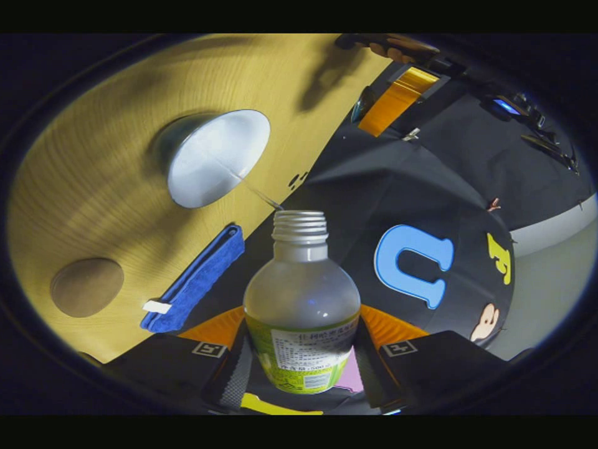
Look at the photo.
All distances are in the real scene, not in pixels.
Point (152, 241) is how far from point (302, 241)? roughly 5.1 in
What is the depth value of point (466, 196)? Maybe 18.9 in.
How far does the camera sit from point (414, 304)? About 18.9 in.
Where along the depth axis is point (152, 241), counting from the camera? About 5.1 in from the camera.
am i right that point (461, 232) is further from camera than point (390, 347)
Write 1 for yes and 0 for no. 1
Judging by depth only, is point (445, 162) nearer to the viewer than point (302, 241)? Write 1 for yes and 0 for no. 0
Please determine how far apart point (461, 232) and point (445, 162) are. I'd say 10.8 in.
